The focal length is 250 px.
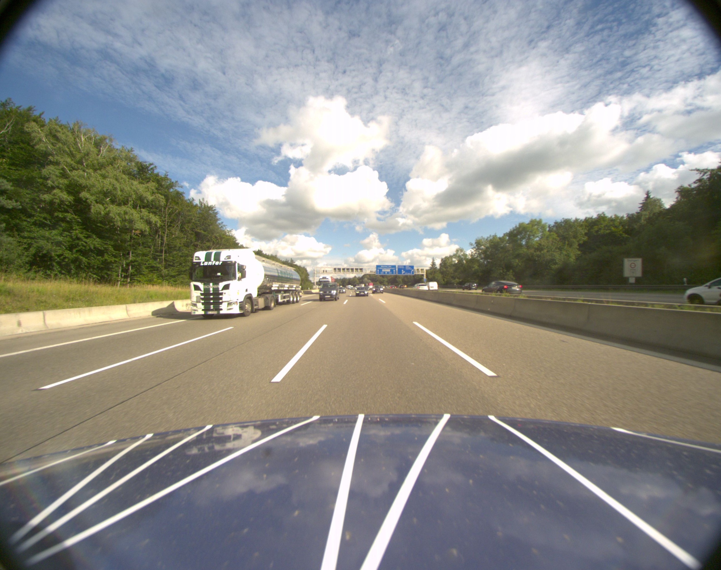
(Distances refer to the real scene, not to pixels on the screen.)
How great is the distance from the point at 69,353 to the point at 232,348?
459 cm

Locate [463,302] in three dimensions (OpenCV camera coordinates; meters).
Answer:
(6.54, 0.96, 16.35)

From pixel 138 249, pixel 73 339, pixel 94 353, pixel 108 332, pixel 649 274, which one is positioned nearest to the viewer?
pixel 94 353

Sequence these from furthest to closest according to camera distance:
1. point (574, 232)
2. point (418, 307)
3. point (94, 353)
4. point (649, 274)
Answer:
1. point (574, 232)
2. point (649, 274)
3. point (418, 307)
4. point (94, 353)

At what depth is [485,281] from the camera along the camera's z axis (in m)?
65.2

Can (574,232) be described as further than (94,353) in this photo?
Yes

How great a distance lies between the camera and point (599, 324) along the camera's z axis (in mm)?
6916

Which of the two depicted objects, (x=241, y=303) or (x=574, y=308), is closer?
(x=574, y=308)

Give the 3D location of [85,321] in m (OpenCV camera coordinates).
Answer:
(-12.70, 1.51, 11.61)

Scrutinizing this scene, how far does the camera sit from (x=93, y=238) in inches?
995

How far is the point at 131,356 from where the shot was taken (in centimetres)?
654

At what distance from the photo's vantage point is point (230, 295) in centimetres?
1272

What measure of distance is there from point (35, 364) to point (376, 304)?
17.1m

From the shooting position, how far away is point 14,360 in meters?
6.45

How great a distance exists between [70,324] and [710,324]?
20.2 m

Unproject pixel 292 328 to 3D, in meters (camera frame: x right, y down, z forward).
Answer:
(-2.82, 1.63, 10.30)

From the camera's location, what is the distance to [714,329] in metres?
4.68

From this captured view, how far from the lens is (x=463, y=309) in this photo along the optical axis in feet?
49.7

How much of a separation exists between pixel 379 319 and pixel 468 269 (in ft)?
232

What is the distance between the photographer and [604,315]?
684cm

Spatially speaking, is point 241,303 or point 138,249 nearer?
point 241,303

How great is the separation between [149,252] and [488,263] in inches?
2764

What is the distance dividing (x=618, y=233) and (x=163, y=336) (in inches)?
3563
